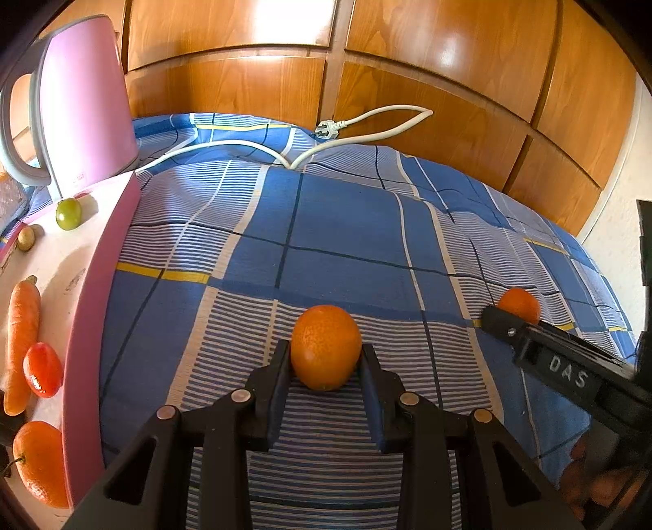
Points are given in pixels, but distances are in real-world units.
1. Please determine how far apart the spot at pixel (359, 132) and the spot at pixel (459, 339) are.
34.2 cm.
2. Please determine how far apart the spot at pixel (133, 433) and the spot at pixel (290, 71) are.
43.2 cm.
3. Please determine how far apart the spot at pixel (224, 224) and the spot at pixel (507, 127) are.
48.9 cm.
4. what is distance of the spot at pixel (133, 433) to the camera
7.2 cm.
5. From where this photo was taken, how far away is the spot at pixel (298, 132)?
31.5 cm.
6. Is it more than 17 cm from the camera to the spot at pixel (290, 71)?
Yes.
